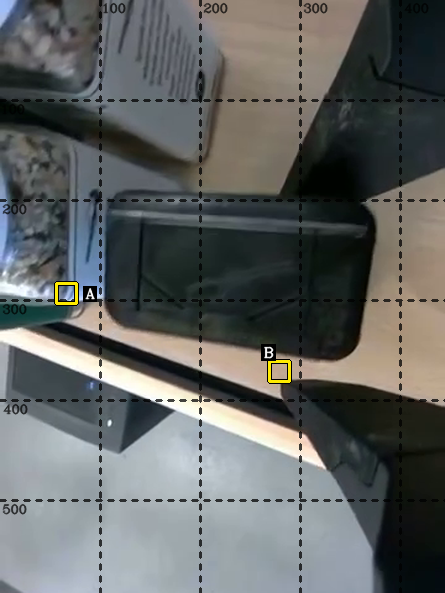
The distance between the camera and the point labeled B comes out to 159 millimetres.
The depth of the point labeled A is 106 millimetres.
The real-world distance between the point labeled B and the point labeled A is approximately 89 millimetres.
